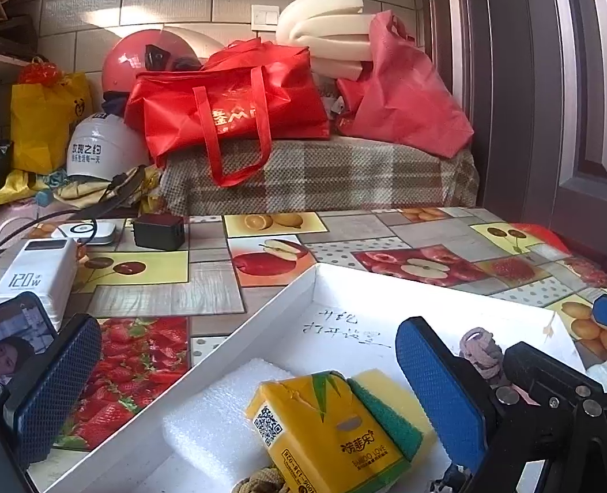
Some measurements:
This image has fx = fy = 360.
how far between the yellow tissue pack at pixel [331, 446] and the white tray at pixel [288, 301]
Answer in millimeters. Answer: roughly 174 mm
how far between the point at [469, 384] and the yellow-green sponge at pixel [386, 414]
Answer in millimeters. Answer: roughly 85 mm
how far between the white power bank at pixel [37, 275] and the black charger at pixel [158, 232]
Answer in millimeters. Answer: roughly 197 mm
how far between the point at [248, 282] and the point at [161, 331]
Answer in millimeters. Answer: roughly 125 mm
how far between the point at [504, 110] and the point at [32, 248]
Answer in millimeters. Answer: roughly 999 mm
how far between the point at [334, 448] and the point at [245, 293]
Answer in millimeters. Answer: roughly 246 mm
